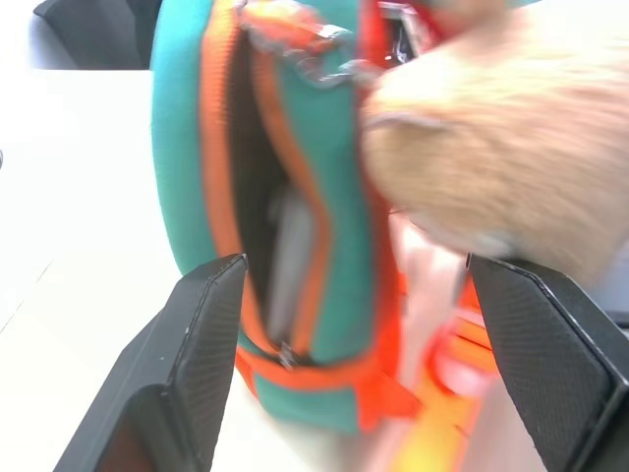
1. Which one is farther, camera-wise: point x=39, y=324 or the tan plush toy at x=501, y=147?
Point x=39, y=324 is farther.
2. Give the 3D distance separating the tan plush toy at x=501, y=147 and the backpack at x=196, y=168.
Around 3.2 inches, point to point.
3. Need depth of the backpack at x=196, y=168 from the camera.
The camera is 4.5 inches from the backpack at x=196, y=168.
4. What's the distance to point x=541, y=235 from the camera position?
Approximately 3.2 inches.
